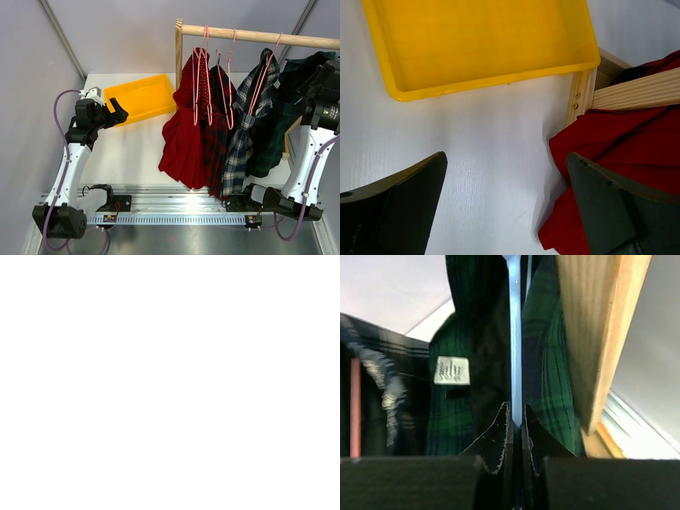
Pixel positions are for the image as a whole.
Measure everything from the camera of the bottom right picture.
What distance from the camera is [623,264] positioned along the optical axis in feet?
0.300

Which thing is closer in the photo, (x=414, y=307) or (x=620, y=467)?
(x=620, y=467)

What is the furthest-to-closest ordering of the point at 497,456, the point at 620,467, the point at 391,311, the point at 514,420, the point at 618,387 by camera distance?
the point at 391,311 → the point at 618,387 → the point at 514,420 → the point at 497,456 → the point at 620,467

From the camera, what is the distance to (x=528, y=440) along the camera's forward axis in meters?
0.092

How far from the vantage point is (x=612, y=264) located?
0.311 feet

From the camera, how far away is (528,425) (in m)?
0.109

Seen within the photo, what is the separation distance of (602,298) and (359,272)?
1.847 ft

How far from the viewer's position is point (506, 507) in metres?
0.061

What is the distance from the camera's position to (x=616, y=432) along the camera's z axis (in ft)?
1.753

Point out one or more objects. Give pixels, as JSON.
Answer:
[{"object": "white label", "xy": [451, 371]}, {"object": "pale hanger", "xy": [514, 342]}]

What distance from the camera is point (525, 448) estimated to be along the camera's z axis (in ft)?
0.284

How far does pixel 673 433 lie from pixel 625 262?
1.502ft

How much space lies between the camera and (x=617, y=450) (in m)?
0.457

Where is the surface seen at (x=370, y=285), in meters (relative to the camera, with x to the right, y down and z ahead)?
(-0.289, -0.200, 0.566)

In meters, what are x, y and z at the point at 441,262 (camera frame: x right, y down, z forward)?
(-0.159, -0.279, 0.631)

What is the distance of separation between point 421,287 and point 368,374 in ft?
1.459

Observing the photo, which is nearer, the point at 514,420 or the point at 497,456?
the point at 497,456
